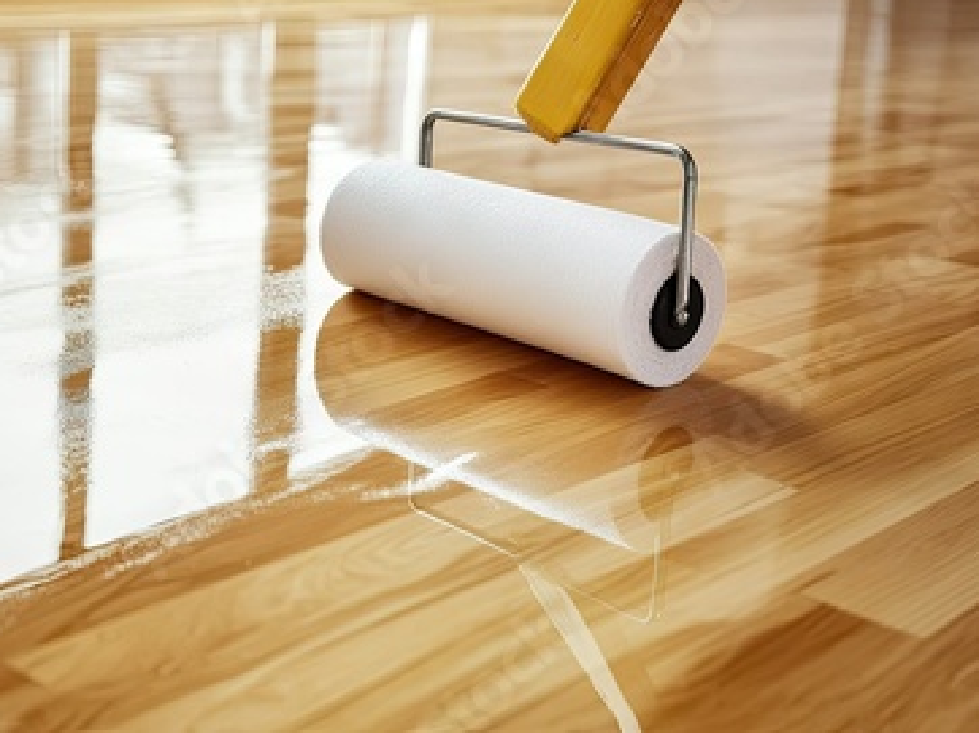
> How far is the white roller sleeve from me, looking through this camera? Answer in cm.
140
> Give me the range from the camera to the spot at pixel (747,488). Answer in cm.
126
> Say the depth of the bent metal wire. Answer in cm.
138
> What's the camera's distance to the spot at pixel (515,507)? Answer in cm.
123
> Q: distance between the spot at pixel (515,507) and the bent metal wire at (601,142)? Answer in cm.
24
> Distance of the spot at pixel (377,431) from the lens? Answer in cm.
131
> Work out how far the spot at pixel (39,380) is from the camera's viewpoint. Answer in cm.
135
